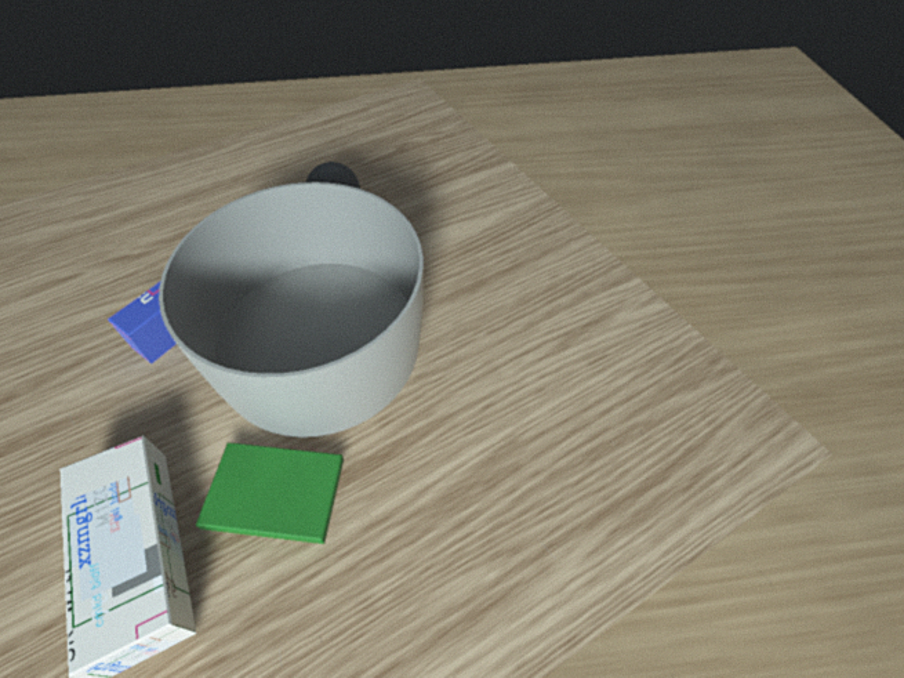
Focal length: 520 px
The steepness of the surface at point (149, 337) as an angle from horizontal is 90°.
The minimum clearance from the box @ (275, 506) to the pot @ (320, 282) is 9 mm.
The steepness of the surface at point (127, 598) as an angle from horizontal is 0°.
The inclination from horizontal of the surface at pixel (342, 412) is 85°.
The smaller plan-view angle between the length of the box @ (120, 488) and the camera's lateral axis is 63°.
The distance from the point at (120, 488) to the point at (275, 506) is 69 mm.
